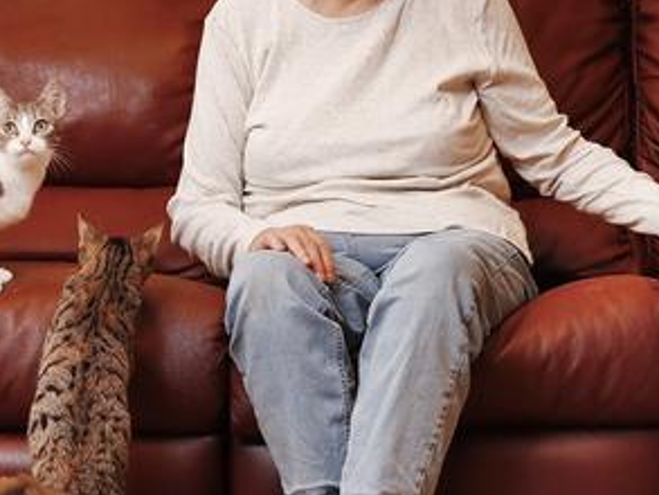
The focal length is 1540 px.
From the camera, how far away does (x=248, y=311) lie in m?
1.95

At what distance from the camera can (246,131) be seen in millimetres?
2279

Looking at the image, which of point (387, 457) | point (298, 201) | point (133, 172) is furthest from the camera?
point (133, 172)

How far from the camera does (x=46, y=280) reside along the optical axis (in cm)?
214

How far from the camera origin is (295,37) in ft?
7.43

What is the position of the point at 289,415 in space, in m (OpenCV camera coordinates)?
(-0.05, 0.21, 1.91)

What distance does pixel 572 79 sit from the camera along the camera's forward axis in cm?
269

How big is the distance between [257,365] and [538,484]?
16.4 inches

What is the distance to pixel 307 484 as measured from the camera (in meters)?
1.90

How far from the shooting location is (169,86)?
2650mm

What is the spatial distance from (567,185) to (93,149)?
83 centimetres

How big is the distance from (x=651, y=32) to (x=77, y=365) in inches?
52.2

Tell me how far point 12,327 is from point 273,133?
48 centimetres

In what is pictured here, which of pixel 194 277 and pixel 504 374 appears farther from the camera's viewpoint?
pixel 194 277

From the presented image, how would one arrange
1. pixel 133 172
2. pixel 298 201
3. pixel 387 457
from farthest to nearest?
pixel 133 172
pixel 298 201
pixel 387 457

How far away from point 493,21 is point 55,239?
0.80 metres

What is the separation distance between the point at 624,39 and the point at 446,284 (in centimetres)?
103

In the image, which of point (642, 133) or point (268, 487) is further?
point (642, 133)

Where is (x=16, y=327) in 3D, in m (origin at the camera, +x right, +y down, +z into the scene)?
(-0.41, 0.10, 2.02)

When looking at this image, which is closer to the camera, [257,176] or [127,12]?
[257,176]

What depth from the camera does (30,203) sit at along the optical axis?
89.5 inches

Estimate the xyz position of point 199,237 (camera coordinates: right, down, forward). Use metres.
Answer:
(-0.19, -0.01, 2.19)

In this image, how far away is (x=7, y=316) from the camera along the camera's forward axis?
203cm
